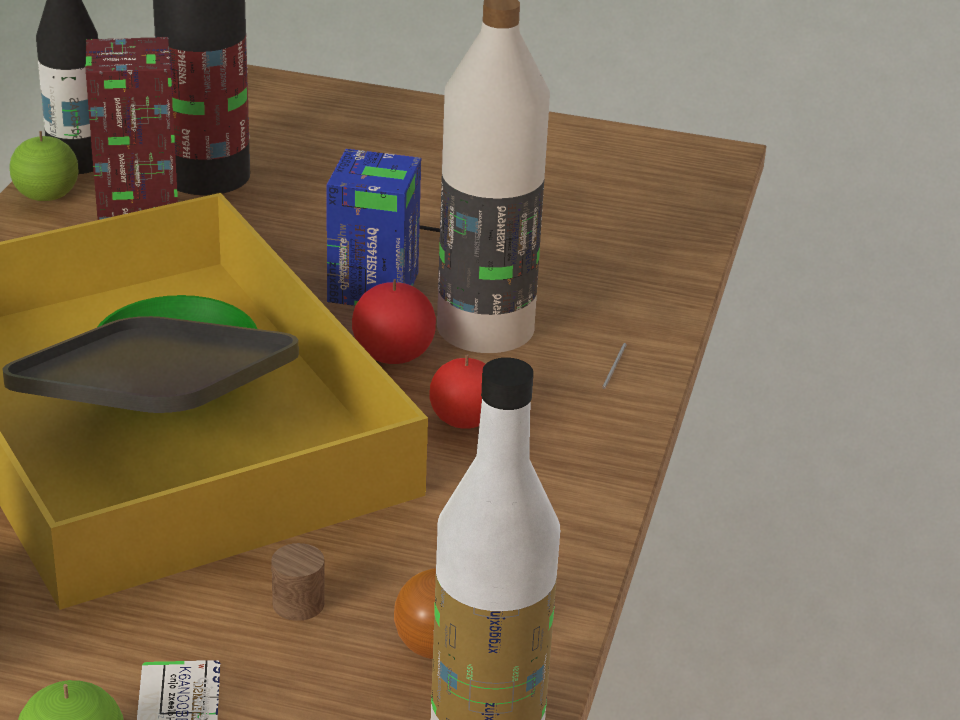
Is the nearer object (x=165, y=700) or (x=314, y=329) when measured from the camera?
(x=165, y=700)

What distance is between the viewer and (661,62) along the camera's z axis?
404.9 centimetres

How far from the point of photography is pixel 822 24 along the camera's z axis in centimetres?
425.5

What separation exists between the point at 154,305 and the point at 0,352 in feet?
0.451

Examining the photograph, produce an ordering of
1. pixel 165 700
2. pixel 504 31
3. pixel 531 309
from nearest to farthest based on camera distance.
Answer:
pixel 165 700 < pixel 504 31 < pixel 531 309

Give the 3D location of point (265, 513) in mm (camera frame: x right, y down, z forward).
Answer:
(-161, 115, 1423)

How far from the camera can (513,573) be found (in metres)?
1.146

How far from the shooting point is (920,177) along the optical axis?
3.654 meters

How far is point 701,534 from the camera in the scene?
2.707 meters

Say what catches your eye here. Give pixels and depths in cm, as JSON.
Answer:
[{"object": "box", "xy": [372, 223], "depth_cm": 168.0}]

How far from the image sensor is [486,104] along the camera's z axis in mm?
1547

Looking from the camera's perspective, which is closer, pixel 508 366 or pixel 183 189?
pixel 508 366

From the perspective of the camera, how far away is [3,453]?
140.7cm

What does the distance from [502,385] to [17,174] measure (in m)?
0.894

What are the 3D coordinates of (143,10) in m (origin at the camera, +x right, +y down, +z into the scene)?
(-0.739, -0.767, 4.168)

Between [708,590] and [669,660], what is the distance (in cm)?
15.8

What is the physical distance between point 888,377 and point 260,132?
55.35 inches

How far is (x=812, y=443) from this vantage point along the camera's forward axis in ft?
9.528
